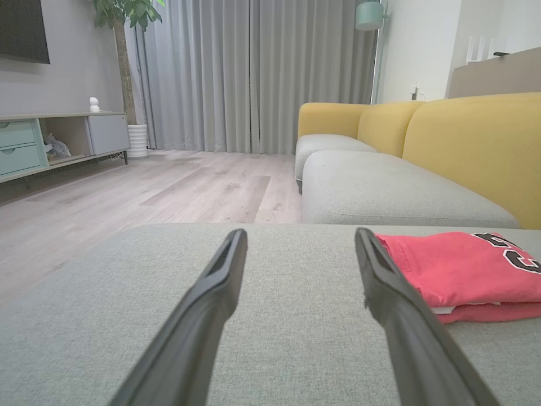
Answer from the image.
Depth order question: does the spot at [133, 54] come after the spot at [125, 175] going away from the camera? Answer yes or no. yes
Depth order question: does the spot at [271, 214] come after the spot at [41, 321] going away from the camera? Answer yes or no. yes
Depth order question: does the spot at [6, 273] come after the spot at [288, 82] going away from the camera? Answer yes or no. no
Distance of the spot at [215, 393] from the lens in feet? Digits only. 0.7
Report the point-to-point distance between the spot at [6, 273] and the spot at [271, 214]. (in feet) Digits only. 3.6
How much distance lies between the spot at [41, 321] and the spot at [133, 54], point to point in feet? Digits only. 12.9
Calculate the distance from the spot at [125, 175] to the spot at [215, 393]. (in feet) Digits only. 8.4
